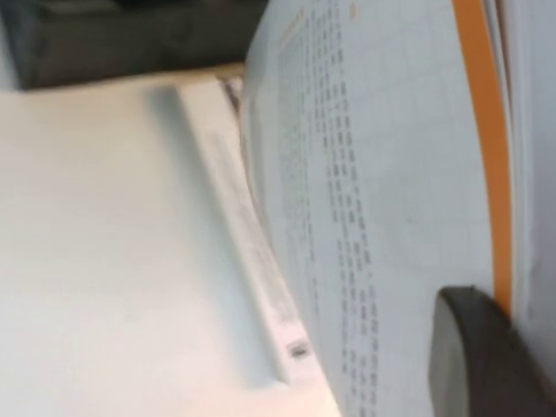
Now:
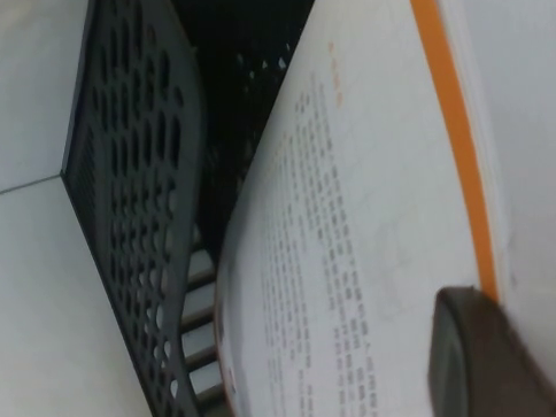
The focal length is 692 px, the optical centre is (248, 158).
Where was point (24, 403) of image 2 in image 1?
out of view
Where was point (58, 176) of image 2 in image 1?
out of view
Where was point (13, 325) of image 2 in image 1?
out of view
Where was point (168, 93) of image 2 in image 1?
out of view
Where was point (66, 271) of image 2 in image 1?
out of view
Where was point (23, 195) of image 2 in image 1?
out of view
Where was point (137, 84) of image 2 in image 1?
out of view
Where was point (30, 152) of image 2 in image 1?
out of view
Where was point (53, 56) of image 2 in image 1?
out of view
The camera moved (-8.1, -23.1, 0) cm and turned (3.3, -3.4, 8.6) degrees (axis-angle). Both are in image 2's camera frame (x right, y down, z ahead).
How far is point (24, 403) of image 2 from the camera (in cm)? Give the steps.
In image 1: out of view, so can't triangulate
Depth by eye ≈ 43.2 cm
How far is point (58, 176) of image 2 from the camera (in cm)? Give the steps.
In image 1: out of view, so can't triangulate
Depth by eye ≈ 46.4 cm
